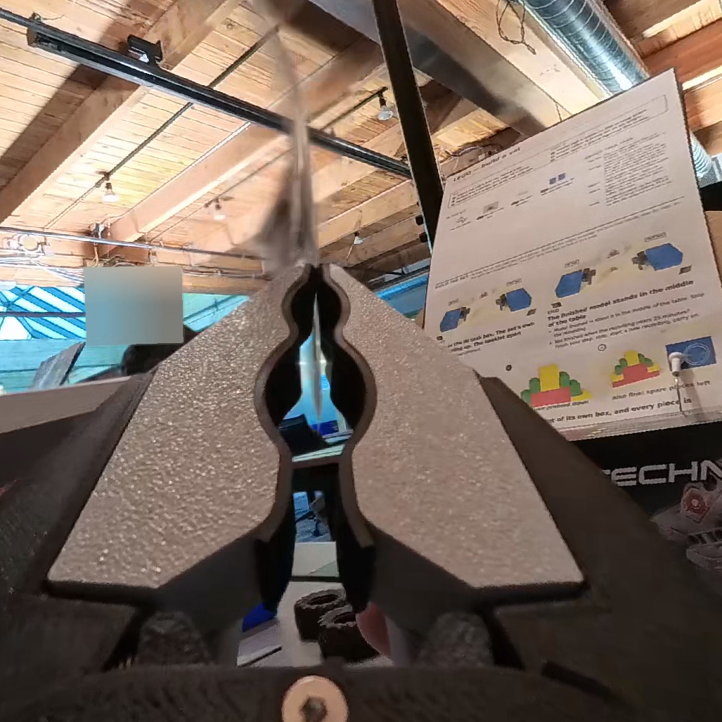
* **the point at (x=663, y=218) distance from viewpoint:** 0.52m
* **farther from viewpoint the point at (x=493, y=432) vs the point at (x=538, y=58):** the point at (x=538, y=58)
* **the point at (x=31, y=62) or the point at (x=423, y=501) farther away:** the point at (x=31, y=62)
